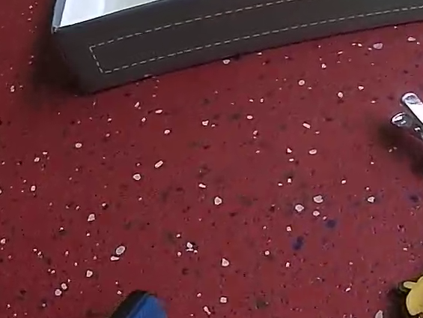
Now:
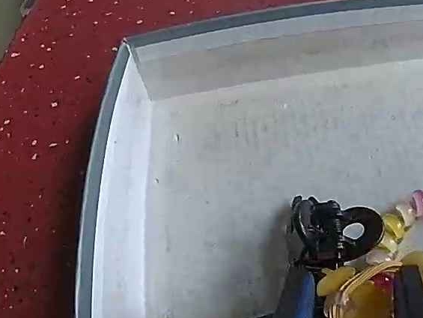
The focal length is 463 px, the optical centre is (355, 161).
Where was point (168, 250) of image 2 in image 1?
out of view
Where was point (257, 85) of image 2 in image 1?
out of view
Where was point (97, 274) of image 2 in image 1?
out of view
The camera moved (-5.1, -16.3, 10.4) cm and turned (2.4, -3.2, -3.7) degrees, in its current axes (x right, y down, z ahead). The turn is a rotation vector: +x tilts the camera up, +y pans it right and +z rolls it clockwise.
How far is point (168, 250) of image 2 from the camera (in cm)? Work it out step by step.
In image 1: out of view, so can't triangulate
Depth ~ 14.6 cm
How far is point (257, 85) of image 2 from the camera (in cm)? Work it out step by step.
In image 1: out of view, so can't triangulate
Depth ~ 19.0 cm
